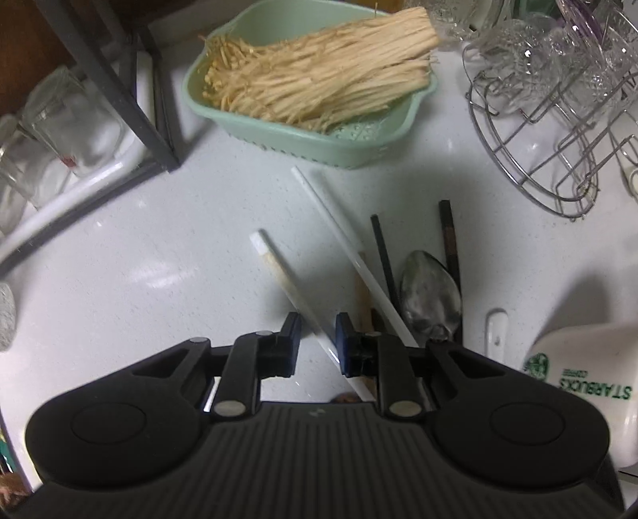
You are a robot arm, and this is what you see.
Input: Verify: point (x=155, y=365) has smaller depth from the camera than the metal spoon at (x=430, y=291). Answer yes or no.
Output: Yes.
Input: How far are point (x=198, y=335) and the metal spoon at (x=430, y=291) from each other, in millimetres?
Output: 147 millimetres.
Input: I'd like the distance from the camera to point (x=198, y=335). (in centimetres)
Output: 17.2 centimetres.
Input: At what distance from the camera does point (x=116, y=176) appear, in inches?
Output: 7.0 inches.
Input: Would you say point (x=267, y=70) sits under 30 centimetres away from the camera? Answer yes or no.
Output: Yes.
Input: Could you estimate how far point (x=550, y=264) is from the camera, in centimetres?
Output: 18.5 centimetres.
